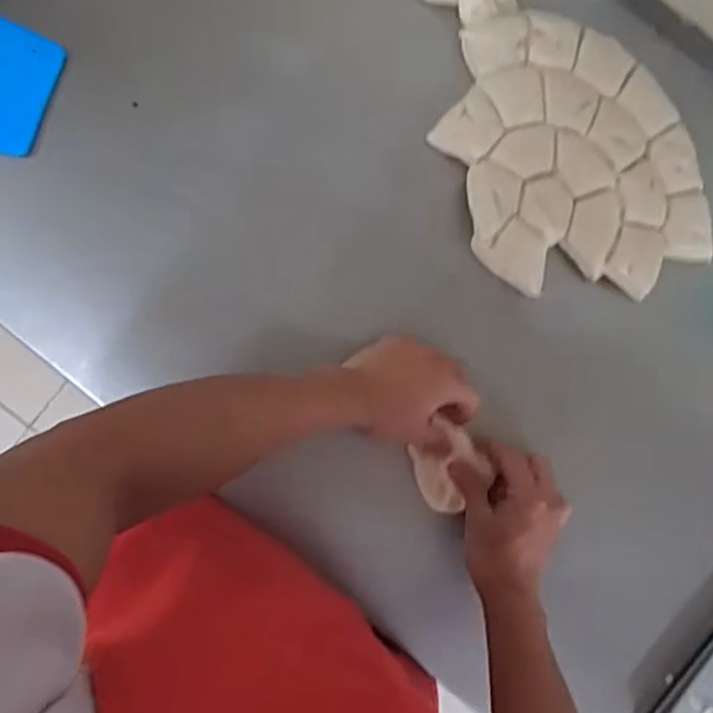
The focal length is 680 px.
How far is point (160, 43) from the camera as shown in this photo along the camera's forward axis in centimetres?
57.3

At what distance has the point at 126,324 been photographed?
1.912 feet

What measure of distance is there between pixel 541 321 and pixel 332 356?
19.6 cm

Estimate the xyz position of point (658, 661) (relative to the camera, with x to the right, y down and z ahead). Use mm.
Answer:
(266, 271, 659)

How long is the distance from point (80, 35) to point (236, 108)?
159mm

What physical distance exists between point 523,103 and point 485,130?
0.04 m

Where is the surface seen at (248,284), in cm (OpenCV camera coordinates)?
(-9.8, -6.6, 60.6)

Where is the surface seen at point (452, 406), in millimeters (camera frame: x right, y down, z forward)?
(83, 43, 613)

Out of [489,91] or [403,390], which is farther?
[489,91]

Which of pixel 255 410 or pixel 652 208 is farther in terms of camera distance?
pixel 652 208

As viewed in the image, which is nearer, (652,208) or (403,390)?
(403,390)

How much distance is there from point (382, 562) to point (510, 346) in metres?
0.23

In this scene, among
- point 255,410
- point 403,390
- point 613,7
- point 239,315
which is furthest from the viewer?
point 613,7

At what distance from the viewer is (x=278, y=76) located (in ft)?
1.94

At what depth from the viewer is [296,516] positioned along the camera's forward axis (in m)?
0.63

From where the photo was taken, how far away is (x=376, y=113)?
0.62 meters

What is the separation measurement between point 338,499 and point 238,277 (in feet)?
0.74

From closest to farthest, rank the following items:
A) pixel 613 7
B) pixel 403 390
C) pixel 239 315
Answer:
pixel 403 390 → pixel 239 315 → pixel 613 7

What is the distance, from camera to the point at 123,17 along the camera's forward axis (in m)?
0.57

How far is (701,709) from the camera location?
2.081 ft

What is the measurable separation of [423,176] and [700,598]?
460 millimetres

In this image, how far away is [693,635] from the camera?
0.66m

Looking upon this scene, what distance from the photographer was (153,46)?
57.5 centimetres
